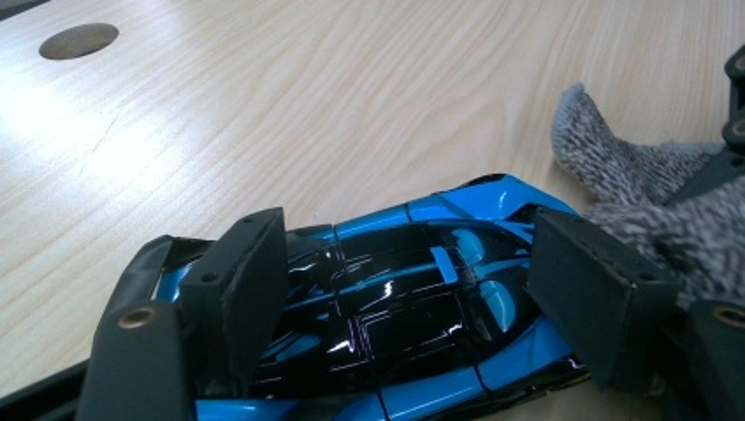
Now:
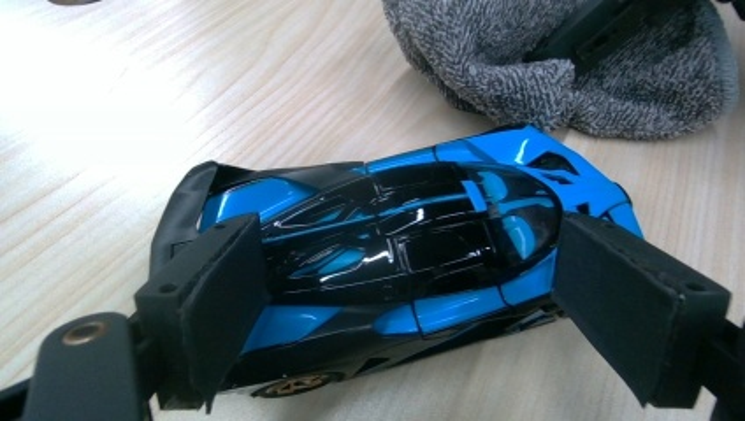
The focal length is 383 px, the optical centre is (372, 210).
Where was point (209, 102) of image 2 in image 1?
[196, 153]
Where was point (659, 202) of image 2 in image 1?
hidden
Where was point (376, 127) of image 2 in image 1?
[366, 172]
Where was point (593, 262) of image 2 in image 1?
on the gripper
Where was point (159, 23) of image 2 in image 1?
[148, 73]
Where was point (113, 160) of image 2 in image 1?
[95, 220]
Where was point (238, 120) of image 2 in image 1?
[224, 171]
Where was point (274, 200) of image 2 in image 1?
hidden
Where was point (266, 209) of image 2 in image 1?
hidden
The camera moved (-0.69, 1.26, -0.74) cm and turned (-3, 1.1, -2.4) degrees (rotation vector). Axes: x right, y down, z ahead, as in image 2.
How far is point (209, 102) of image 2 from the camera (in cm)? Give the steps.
Match in image 1: (196, 153)
Lens distortion: small
Corrected for the turn = (196, 153) rotated by (3, -1.1, 2.4) degrees = (188, 124)
Shift in y = 124 - 102 = 22 px
Pixels from centre = 124 - 210 = -86 px
Depth = (focal length · move down - pixels from centre · move ahead) / shift = (383 · 1.26 - (-86) · (-0.74)) / 22 = (482.58 - 63.64) / 22 = 418.94 / 22 = 19.0 cm
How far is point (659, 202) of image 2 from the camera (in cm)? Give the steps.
Match in image 1: hidden, so can't triangulate
Depth ≈ 15.3 cm
